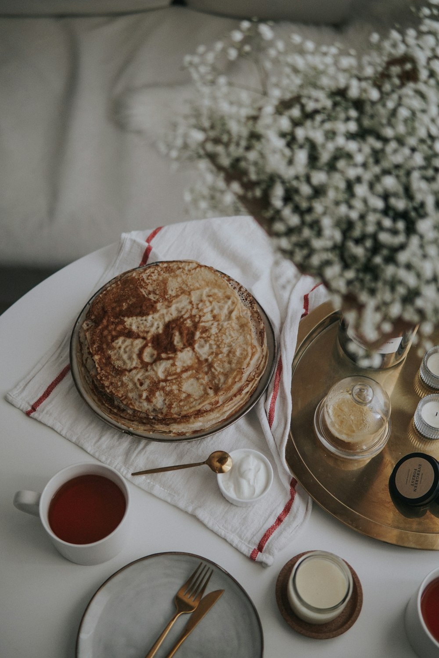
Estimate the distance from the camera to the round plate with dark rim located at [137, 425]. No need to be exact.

96cm

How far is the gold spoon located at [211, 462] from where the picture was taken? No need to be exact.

95cm

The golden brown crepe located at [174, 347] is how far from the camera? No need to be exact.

98cm

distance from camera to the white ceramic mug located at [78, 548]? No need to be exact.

87cm

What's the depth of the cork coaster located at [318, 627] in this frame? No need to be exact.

87cm

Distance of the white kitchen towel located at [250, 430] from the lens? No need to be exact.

100cm

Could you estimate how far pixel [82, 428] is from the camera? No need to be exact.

100cm

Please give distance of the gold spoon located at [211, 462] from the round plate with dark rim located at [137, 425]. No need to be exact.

9cm

